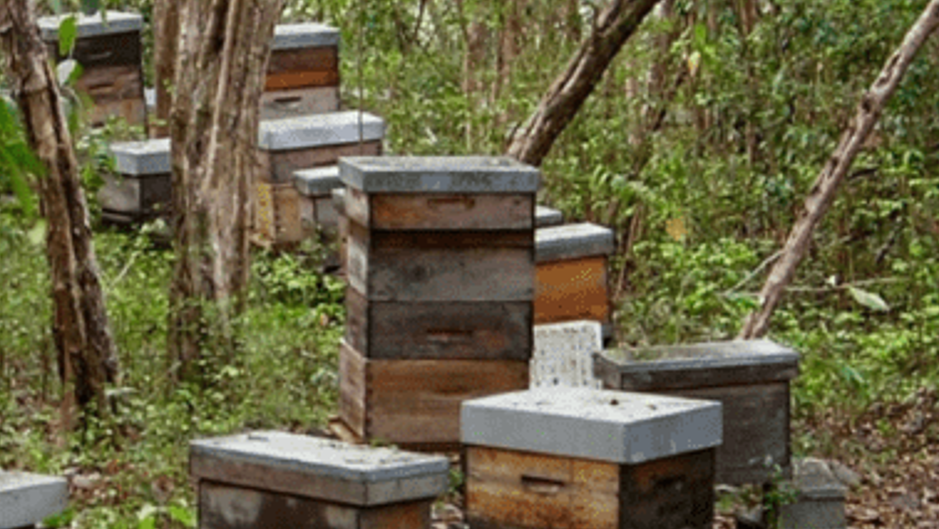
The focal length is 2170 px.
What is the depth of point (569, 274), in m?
6.957
